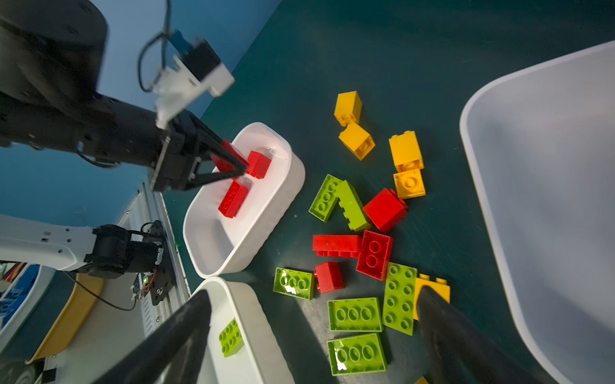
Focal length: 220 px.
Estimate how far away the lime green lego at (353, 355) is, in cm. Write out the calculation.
Physical span ≈ 6.4 cm
Opposite edges: (329, 360), (382, 351)
Span in the image = √((382 − 329)² + (360 − 351)²) = 54 px
Distance = focal length × physical span / span in the image = 220 × 6.4 / 54 = 26.1 cm
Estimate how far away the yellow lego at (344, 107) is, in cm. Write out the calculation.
Physical span ≈ 4.1 cm
Opposite edges: (335, 106), (360, 111)
Span in the image = √((360 − 335)² + (111 − 106)²) = 25 px
Distance = focal length × physical span / span in the image = 220 × 4.1 / 25 = 36.1 cm
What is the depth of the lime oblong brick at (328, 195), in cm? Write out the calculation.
Physical span ≈ 6.5 cm
Opposite edges: (317, 217), (337, 178)
Span in the image = √((337 − 317)² + (217 − 178)²) = 44 px
Distance = focal length × physical span / span in the image = 220 × 6.5 / 44 = 32.5 cm
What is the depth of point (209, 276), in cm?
32.9
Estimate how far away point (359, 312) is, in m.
0.259
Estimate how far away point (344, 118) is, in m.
0.350
